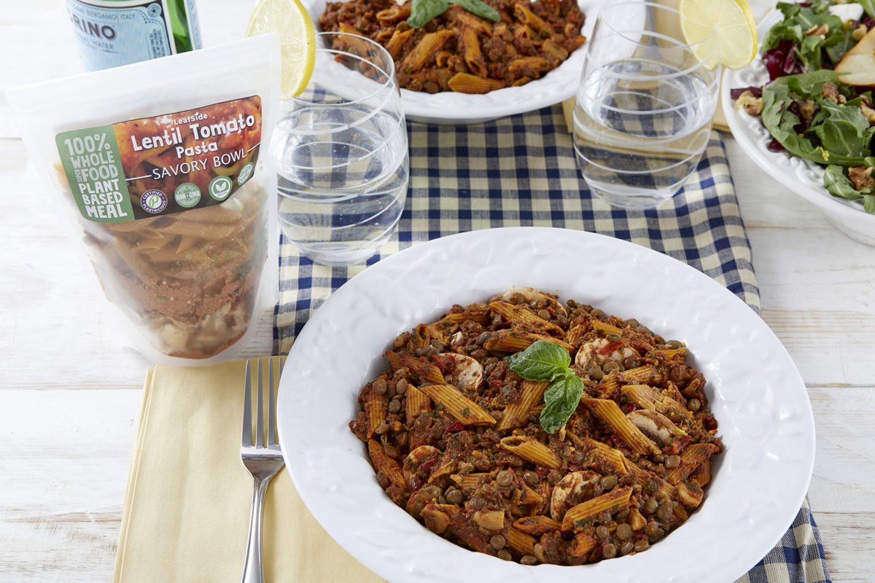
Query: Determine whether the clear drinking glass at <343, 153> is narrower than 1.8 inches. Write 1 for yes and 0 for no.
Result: 0
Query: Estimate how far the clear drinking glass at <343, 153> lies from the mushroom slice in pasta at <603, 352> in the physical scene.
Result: Approximately 8.7 inches
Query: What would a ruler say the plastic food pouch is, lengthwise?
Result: Approximately 6.7 inches
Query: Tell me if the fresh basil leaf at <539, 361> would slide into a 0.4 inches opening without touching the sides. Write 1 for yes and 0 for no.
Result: 0
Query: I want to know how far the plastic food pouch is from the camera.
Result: Approximately 24.8 inches
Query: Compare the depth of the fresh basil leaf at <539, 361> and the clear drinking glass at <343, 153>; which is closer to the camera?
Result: The fresh basil leaf
